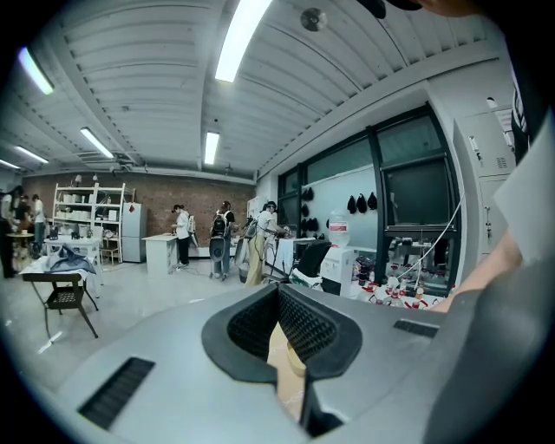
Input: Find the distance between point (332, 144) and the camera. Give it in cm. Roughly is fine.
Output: 248
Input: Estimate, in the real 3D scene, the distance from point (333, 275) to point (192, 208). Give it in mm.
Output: 4524
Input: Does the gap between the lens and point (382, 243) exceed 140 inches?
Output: no
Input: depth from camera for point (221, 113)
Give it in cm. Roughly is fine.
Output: 192
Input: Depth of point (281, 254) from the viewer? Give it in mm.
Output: 2370
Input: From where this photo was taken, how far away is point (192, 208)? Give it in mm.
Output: 4005
